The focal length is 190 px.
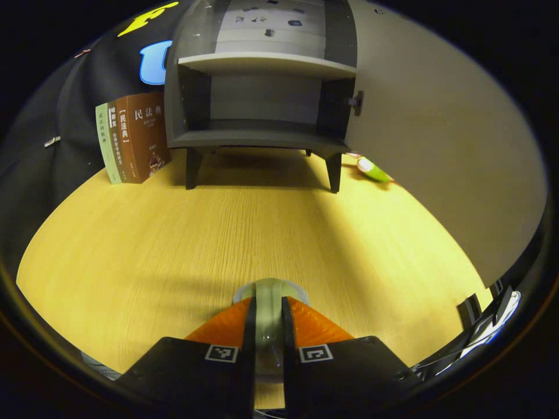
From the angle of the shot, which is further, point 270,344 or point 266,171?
point 266,171

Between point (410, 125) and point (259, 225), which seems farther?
point (259, 225)

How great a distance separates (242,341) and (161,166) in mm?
553

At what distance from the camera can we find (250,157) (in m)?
0.550

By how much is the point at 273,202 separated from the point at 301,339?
11.89 inches

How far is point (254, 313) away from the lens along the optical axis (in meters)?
0.102

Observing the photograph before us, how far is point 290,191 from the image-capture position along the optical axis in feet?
1.323

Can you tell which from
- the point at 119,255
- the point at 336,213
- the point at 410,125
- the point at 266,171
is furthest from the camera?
the point at 266,171

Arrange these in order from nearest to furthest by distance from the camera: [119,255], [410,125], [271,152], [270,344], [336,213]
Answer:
[270,344] < [410,125] < [119,255] < [336,213] < [271,152]

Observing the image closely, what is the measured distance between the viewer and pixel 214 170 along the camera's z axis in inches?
17.98

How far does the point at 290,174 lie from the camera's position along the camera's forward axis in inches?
18.61

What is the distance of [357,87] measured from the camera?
0.257m

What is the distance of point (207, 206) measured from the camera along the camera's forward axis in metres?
0.330

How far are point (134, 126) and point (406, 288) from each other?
2.140ft

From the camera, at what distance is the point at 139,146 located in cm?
34.1

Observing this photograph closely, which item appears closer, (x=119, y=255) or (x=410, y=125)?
(x=410, y=125)

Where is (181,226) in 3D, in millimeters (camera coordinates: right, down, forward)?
(-161, 32, 277)

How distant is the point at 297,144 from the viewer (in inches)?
12.65

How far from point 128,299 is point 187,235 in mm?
148

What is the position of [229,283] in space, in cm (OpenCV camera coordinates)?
(-6.1, 10.4, 20.6)

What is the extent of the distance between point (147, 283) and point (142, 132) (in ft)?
1.336

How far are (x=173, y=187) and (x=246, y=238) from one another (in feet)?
0.806

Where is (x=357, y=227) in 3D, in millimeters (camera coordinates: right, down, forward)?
(144, 38, 322)
